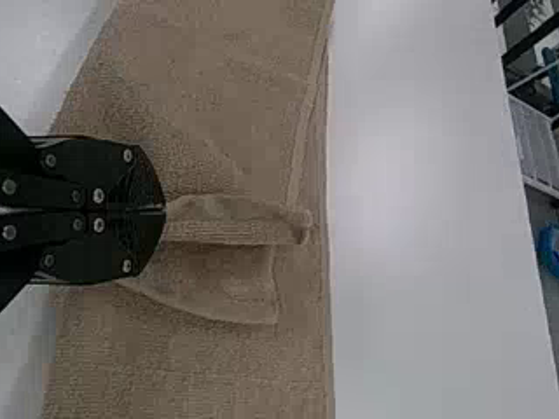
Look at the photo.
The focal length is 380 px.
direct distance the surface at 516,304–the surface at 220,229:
12.0 inches
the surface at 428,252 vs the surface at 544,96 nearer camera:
The surface at 428,252
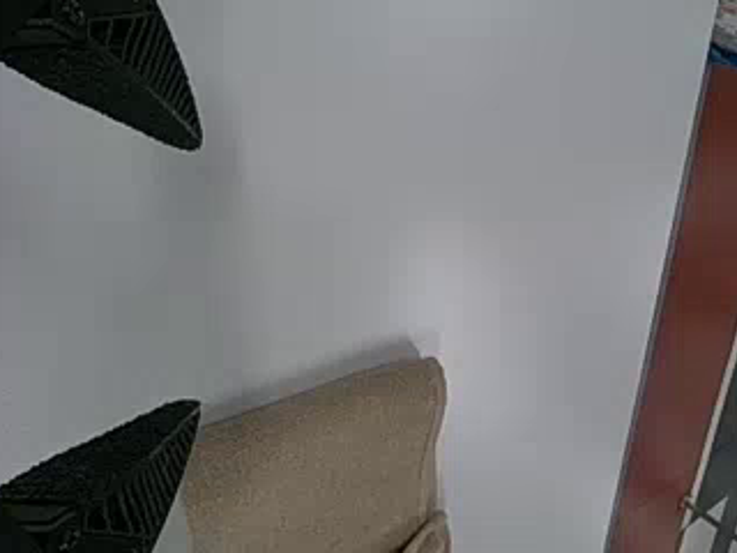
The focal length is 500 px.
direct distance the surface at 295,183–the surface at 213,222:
1.9 inches
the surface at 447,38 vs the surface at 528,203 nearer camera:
The surface at 447,38
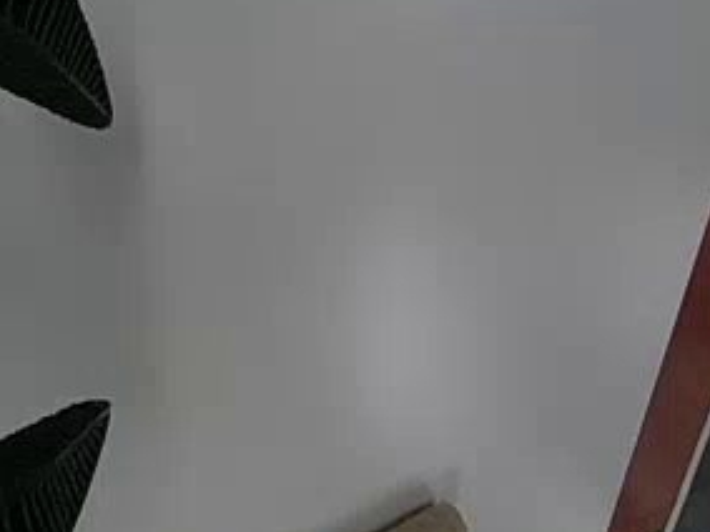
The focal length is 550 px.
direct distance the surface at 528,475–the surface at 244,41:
15.9 inches
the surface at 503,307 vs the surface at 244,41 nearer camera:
The surface at 244,41
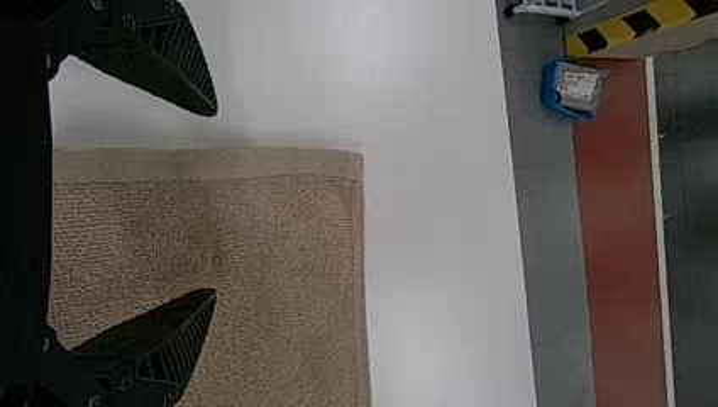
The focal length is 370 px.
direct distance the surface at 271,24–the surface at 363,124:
3.3 inches
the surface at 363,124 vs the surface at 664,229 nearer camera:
The surface at 363,124
